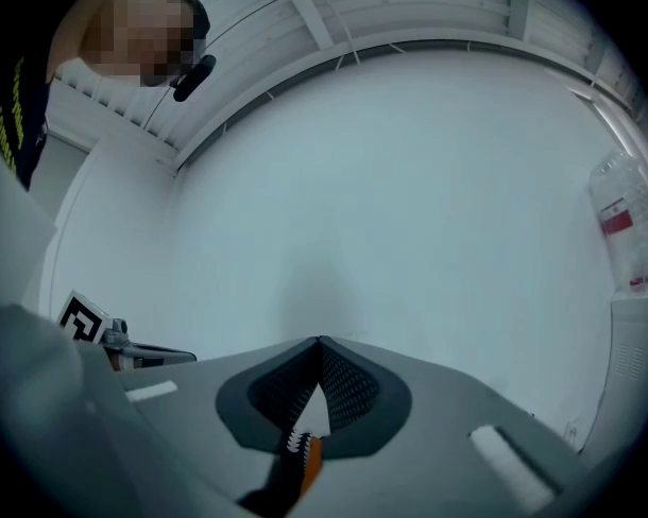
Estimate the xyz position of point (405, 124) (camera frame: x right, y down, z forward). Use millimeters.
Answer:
(358, -594, 541)

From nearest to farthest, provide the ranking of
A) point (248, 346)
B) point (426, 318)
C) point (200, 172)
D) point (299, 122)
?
point (426, 318) < point (248, 346) < point (299, 122) < point (200, 172)

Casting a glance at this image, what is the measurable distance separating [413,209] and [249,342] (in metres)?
0.669

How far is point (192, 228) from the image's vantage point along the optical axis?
836 millimetres

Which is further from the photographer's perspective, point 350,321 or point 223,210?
point 223,210

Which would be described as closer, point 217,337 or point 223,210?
point 217,337

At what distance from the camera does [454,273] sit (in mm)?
351

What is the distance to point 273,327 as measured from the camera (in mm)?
464

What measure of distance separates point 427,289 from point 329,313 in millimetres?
266

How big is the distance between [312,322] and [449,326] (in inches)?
14.29

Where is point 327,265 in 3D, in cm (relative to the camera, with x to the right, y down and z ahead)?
(1.1, 2.0, 46.7)

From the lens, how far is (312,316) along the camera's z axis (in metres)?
0.439

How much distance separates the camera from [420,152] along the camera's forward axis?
0.471 meters

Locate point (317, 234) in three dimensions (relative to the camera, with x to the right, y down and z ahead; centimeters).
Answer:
(-2.2, -8.1, 51.6)

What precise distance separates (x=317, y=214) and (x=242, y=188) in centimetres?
51.0

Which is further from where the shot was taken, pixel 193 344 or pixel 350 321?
pixel 193 344

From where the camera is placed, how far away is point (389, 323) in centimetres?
37.4

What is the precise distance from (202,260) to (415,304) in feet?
3.051

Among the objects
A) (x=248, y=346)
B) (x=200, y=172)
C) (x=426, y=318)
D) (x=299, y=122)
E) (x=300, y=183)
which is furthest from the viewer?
(x=200, y=172)

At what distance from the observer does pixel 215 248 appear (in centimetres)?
69.6

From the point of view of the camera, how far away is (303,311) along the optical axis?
450mm

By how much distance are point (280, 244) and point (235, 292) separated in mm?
256

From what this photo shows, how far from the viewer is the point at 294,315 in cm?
45.4
